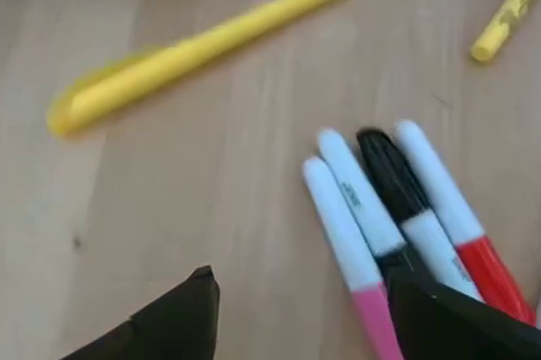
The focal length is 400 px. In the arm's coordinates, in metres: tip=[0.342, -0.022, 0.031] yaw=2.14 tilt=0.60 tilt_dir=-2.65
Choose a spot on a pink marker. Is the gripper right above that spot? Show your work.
Pink marker: at (359, 272)
Going straight down, the gripper lands at: (286, 289)
Offset right in the picture ≈ 0.024 m
Offset up in the picture ≈ 0.005 m
Picture right, in the arm's axes = (cos(yaw), sin(yaw)) = (cos(2.14), sin(2.14)) = (-0.539, 0.842)
Picture up, in the arm's axes = (-sin(yaw), cos(yaw)) = (-0.842, -0.539)
Move = offset right × picture right + offset up × picture up = 0.024 × (-0.539, 0.842) + 0.005 × (-0.842, -0.539) = (-0.017, 0.018) m
New position = tip + move = (0.342, -0.022) + (-0.017, 0.018) = (0.325, -0.004) m
Distance to move = √((-0.017)² + 0.018²) = 0.025 m
Lined up (within 0.02 m)? 0.025 ≥ 0.02, so no
